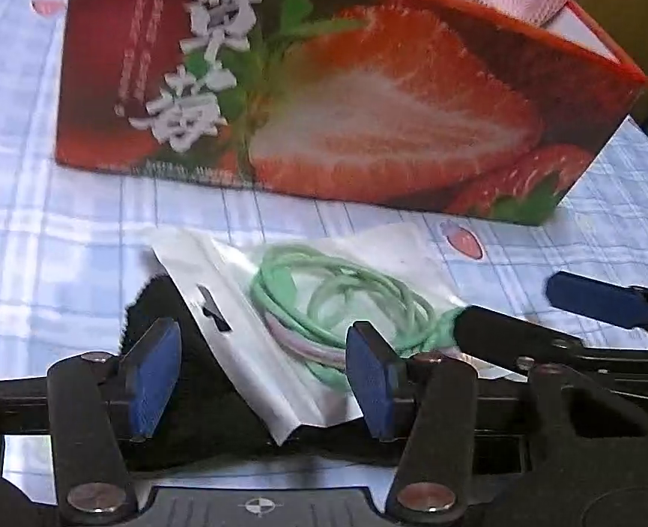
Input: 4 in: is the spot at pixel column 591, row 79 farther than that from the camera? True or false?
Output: True.
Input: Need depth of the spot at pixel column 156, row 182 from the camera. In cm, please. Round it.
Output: 25 cm.
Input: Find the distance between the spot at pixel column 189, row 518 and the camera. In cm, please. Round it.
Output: 6 cm.
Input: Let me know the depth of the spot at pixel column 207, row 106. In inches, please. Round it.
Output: 9 in.
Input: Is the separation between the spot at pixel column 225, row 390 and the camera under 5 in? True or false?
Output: False.
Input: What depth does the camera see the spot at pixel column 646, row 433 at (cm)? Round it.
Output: 7 cm.
